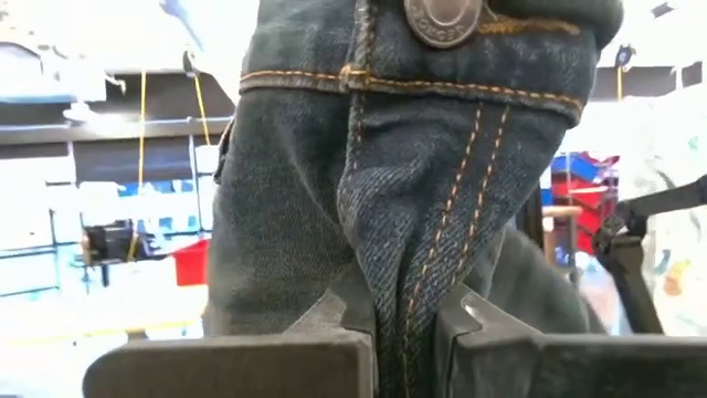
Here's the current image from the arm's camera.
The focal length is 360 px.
- From where this photo was taken, how far away is the surface at x=221, y=362 (cm)?
- Approximately 3.5 centimetres
- how far is the surface at x=267, y=136 from the surface at x=429, y=271 in real life
(in cm)
- Approximately 6.2 centimetres
- From where this photo was taken, how far away is the surface at x=172, y=311 (cm)?
- Approximately 170.3 centimetres
